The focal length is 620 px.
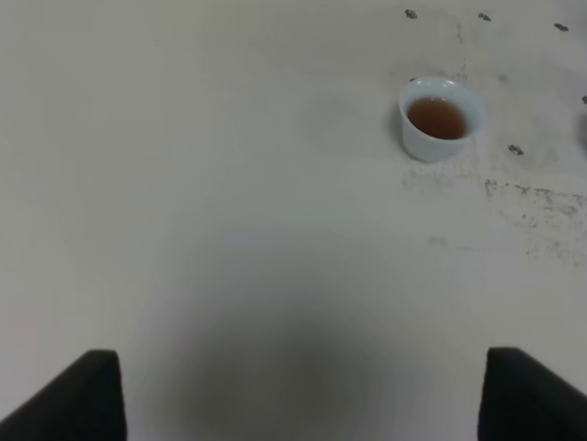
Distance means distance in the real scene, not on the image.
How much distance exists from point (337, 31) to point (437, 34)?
0.09 m

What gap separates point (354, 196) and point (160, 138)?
143mm

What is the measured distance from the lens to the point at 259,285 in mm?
381

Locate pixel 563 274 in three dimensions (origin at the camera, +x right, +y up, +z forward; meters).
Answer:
(0.177, -0.035, 0.413)

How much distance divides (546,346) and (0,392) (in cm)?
30.9

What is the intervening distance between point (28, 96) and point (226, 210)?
17.2 cm

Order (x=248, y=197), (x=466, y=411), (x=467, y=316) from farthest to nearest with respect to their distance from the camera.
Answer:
1. (x=248, y=197)
2. (x=467, y=316)
3. (x=466, y=411)

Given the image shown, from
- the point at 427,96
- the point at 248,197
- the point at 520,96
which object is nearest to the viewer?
the point at 248,197

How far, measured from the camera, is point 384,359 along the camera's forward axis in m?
0.36

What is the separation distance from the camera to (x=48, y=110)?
0.44 meters

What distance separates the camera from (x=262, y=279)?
384 mm

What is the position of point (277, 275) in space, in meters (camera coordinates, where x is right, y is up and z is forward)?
(-0.010, -0.034, 0.386)

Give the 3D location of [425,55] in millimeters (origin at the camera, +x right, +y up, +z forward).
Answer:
(112, 139, 528)

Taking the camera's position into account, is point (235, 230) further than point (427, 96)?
No

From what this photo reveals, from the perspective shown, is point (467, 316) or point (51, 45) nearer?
point (467, 316)

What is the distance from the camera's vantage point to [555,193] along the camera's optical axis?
0.45 m

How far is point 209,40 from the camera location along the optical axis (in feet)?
1.66

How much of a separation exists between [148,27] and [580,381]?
0.40 m

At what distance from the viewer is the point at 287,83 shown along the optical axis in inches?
19.17

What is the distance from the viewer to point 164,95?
18.25 inches

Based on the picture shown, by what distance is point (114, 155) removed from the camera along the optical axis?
0.42 m

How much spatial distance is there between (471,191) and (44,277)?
0.948 ft
